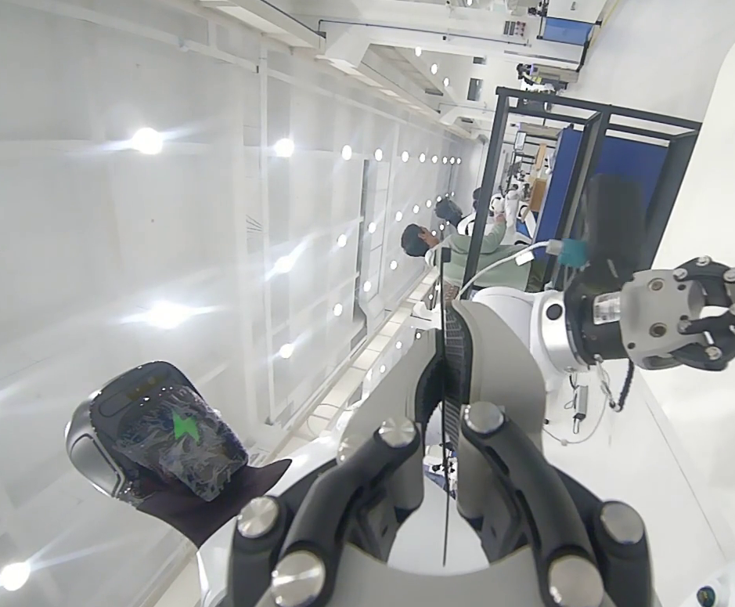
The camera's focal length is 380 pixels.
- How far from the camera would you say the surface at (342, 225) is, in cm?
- 635.7 centimetres
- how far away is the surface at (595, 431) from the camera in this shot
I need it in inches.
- 97.9 inches
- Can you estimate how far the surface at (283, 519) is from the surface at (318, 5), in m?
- 6.386 metres
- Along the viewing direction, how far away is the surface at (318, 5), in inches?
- 199.9 inches
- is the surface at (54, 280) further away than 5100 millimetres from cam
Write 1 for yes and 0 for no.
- 0
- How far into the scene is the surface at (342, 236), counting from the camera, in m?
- 6.397 metres
